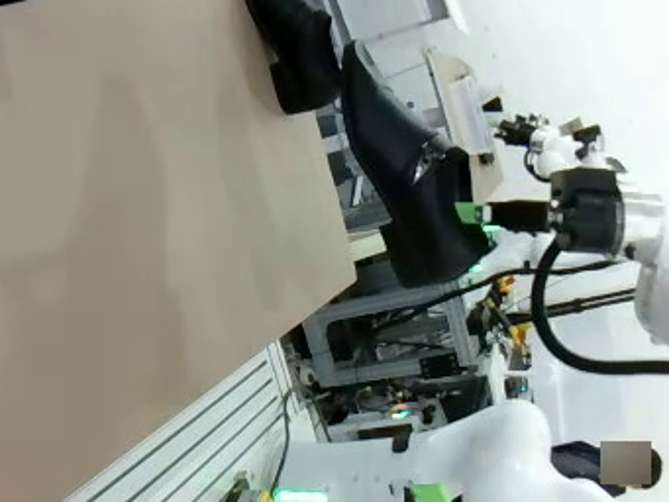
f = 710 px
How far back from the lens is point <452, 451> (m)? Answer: 0.92m
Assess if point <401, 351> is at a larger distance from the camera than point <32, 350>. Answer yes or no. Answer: yes
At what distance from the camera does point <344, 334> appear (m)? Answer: 2.85m
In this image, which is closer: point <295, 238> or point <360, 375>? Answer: point <295, 238>
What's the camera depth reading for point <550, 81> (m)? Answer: 4.12m
